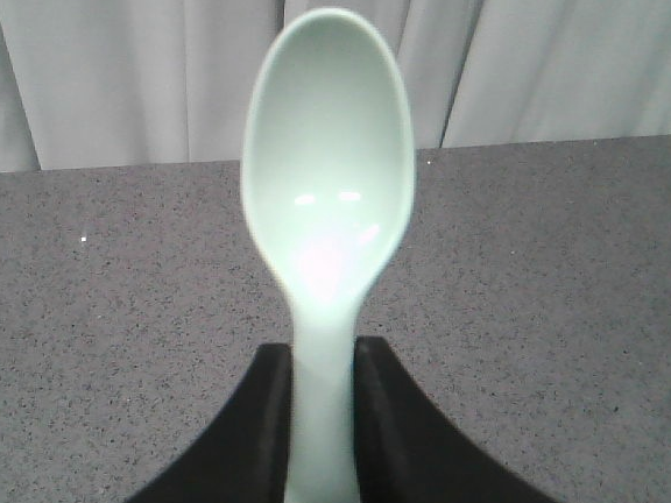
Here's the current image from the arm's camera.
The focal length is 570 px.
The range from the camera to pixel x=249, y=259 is 59.8 centimeters.
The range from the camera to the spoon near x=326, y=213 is 14.0 centimeters.
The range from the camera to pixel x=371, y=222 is 13.8 centimeters.
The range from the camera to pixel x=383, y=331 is 55.0 centimeters.
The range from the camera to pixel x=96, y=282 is 55.6 centimeters.
